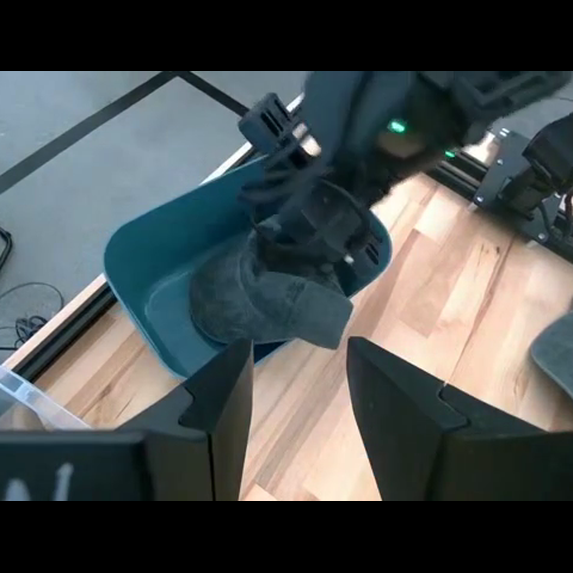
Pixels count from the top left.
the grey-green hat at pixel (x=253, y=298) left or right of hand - left
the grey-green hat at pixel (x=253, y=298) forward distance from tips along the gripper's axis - 0.247 metres
